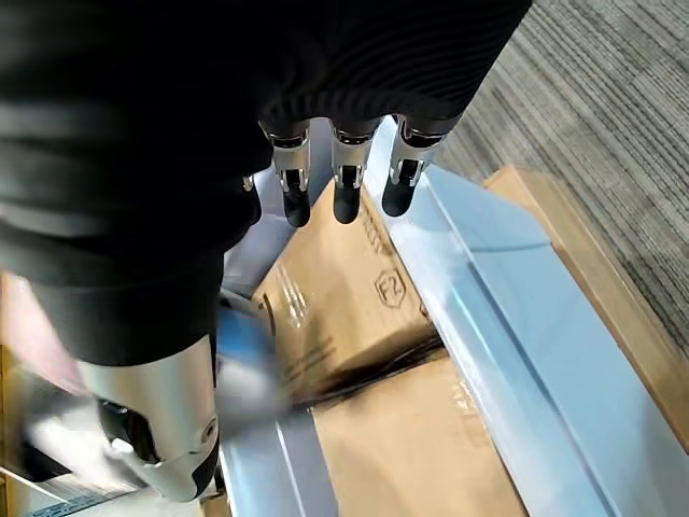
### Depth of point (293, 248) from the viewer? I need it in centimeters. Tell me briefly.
Along the camera's viewing axis, point (293, 248) is 35.0 centimeters out.

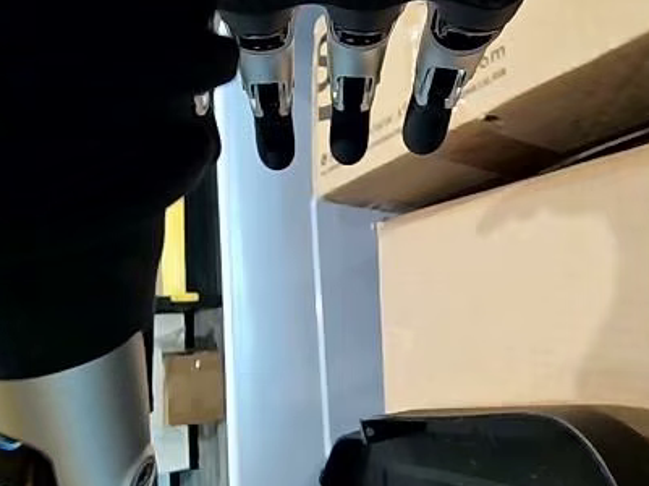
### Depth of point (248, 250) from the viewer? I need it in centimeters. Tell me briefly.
Along the camera's viewing axis, point (248, 250) is 41.7 centimeters out.

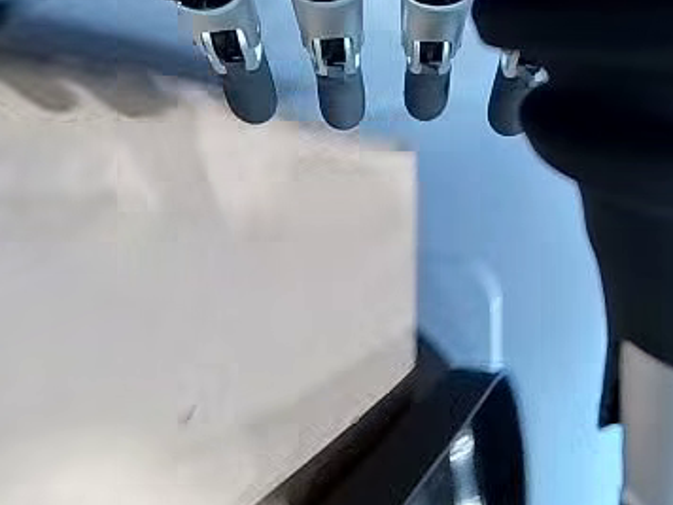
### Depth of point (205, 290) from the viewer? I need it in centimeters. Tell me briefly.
Along the camera's viewing axis, point (205, 290) is 21.1 centimeters out.

